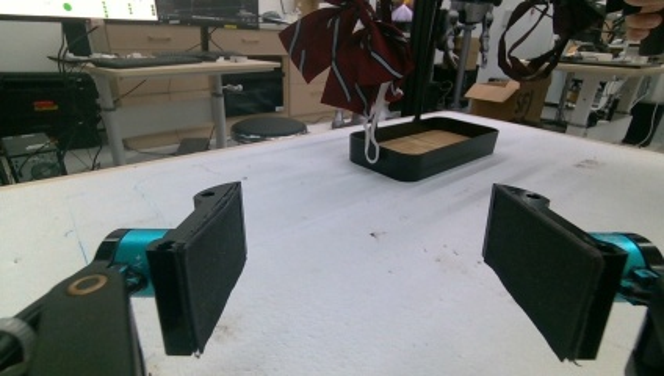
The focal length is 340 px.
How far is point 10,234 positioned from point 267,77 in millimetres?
2842

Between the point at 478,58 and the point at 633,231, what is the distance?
12.813 feet

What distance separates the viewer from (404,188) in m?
0.335

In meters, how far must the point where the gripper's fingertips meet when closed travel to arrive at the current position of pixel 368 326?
0.088

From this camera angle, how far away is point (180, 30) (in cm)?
223.8

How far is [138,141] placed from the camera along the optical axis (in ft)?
7.791

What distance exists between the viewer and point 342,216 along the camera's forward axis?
27.8 centimetres

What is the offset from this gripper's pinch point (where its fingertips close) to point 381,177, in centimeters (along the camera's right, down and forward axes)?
(4.2, -1.8, 24.5)

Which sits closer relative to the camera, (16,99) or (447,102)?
(16,99)

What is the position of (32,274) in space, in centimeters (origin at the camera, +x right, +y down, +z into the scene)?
(-17.7, 5.1, 19.9)

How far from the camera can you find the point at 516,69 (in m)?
0.430

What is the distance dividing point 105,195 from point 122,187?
0.017 m

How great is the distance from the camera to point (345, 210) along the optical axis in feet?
0.949

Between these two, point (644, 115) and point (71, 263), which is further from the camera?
point (644, 115)

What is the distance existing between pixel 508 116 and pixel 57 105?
287.9 centimetres

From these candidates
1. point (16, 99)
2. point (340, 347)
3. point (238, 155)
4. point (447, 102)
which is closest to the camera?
point (340, 347)

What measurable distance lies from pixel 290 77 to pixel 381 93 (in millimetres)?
2801

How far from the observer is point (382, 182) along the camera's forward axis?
0.347m

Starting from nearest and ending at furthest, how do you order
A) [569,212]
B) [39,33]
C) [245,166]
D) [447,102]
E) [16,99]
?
1. [569,212]
2. [245,166]
3. [16,99]
4. [39,33]
5. [447,102]

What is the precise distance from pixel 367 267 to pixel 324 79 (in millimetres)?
3163

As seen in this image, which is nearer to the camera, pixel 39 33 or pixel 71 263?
pixel 71 263

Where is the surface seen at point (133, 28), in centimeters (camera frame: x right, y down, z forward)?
(-122.3, -98.0, 207.8)

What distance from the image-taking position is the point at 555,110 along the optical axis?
3.576 meters

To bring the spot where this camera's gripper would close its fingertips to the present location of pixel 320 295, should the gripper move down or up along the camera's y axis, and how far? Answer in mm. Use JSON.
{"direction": "down", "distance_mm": 54}

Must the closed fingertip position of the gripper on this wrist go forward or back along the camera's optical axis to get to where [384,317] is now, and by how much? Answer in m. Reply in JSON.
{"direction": "forward", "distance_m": 0.066}

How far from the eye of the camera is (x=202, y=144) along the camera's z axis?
7.772ft

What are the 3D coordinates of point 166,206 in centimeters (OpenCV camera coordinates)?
(-13.8, 1.5, 28.3)
